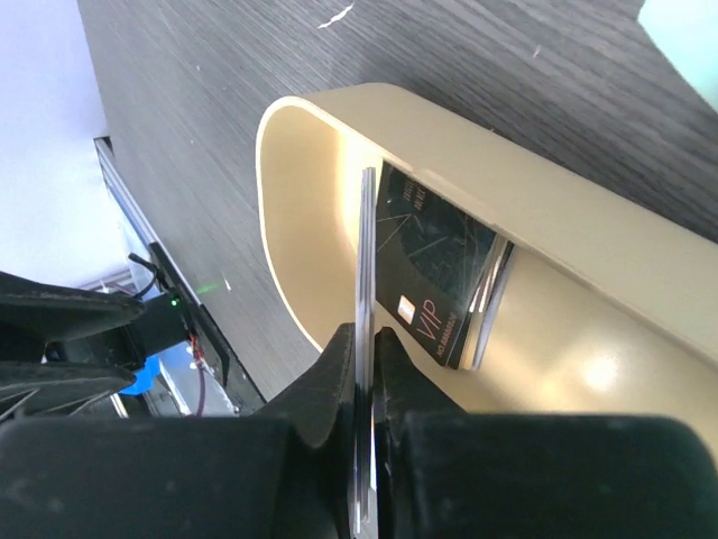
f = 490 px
For this photo, is the point at (246, 94) or the tray at pixel (578, 213) closer to the camera? tray at pixel (578, 213)
For this photo, is the point at (684, 322) or the point at (1, 192) closer to the camera? point at (684, 322)
For this photo, is the point at (76, 227) or the point at (70, 412) closer to the camera? point at (70, 412)
For this photo, is the point at (522, 206) or the point at (95, 92) closer to the camera? point at (522, 206)
